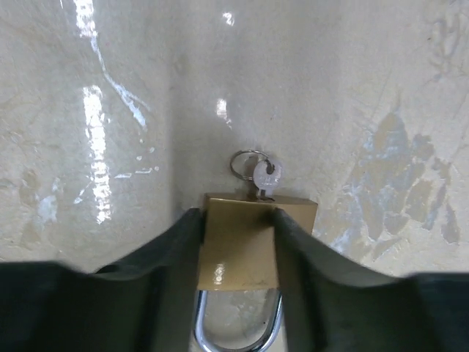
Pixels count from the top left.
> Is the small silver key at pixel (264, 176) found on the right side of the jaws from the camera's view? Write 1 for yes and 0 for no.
1
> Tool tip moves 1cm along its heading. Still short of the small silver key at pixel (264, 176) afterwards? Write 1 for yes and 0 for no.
1
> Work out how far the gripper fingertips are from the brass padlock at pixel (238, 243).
~15mm
